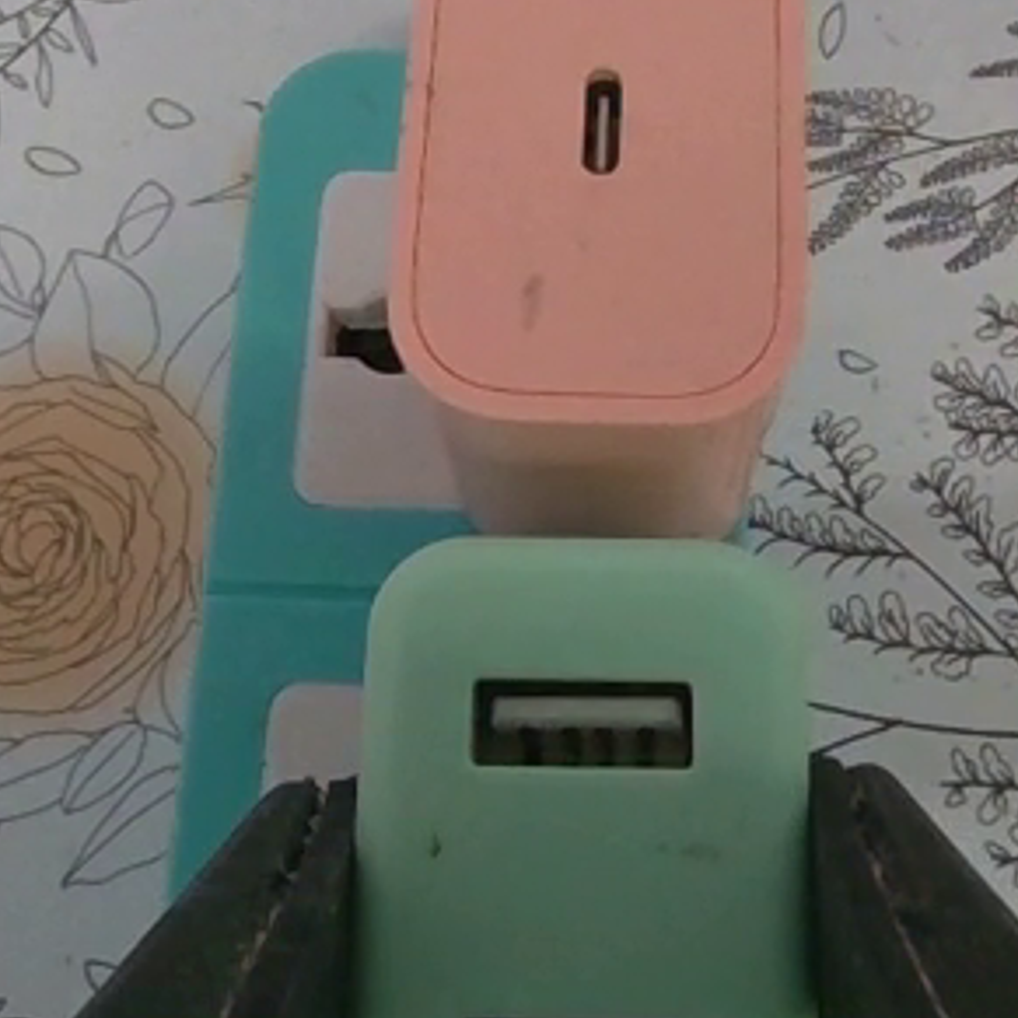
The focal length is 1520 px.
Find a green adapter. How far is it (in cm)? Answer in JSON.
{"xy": [585, 998], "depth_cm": 8.0}
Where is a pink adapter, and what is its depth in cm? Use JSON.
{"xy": [596, 306], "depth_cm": 9.8}
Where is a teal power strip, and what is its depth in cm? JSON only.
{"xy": [306, 557], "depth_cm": 13.4}
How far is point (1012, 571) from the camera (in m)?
0.16
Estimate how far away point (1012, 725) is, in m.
0.16
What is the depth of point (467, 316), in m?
0.10
